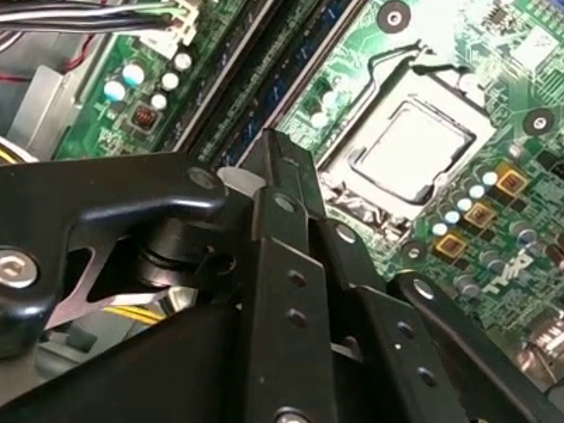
| sensor-to-surface at column 381, row 132 distance | 21.9 cm |
| the surface at column 62, row 103 distance to camera | 21.6 cm |
| camera depth of the surface at column 31, row 23 | 14.2 cm |
| the surface at column 196, row 368 z-depth | 7.7 cm |
| the surface at column 168, row 359 or the surface at column 238, row 144 farther away | The surface at column 238, row 144 |
| the surface at column 560, row 387 distance from viewpoint | 23.2 cm |
